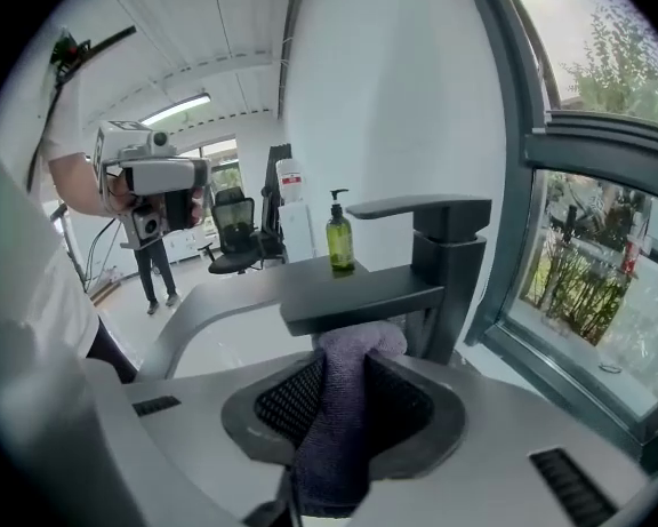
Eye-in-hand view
- Based on this photo, what's the distance between the spot at [458, 229] and the faucet at pixel [377, 293]?
- 68mm.
- The faucet at pixel [377, 293] — depth?
- 109mm.
- Estimate depth: the spot at [297, 253].
- 1937mm.
- What's the spatial distance between the spot at [233, 153] and the spot at [342, 316]?
- 4665mm.
- Say whether the spot at [384, 338] sits closer to the lens than the spot at [232, 225] does.
- Yes.
- depth of the spot at [294, 258]
- 1955mm.
- i need the depth for the spot at [342, 316]
- 112mm.
- Between the spot at [458, 229] and the spot at [233, 153], what's closest to the camera?
- The spot at [458, 229].
